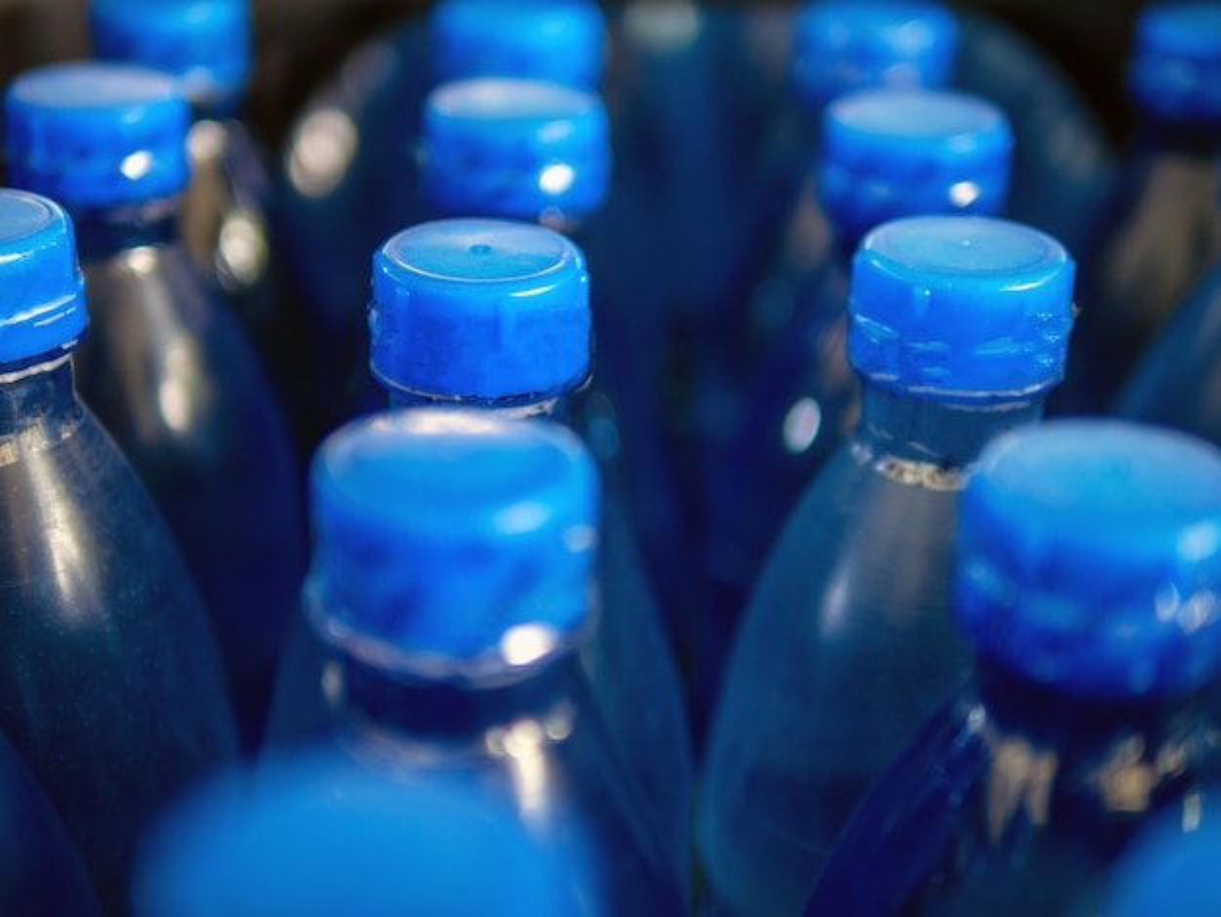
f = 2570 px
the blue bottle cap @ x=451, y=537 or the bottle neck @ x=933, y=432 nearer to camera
The blue bottle cap

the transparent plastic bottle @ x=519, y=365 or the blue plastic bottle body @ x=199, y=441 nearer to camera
The transparent plastic bottle

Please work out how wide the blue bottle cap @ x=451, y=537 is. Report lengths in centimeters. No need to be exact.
Roughly 3 cm

